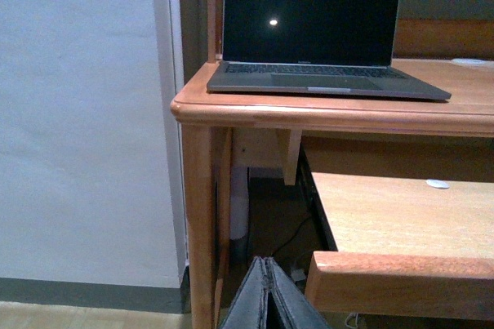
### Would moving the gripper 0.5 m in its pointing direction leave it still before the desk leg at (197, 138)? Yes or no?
No.

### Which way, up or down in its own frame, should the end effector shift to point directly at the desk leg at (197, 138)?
Down.

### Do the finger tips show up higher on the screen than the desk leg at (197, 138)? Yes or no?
No.

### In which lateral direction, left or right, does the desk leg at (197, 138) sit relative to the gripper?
left

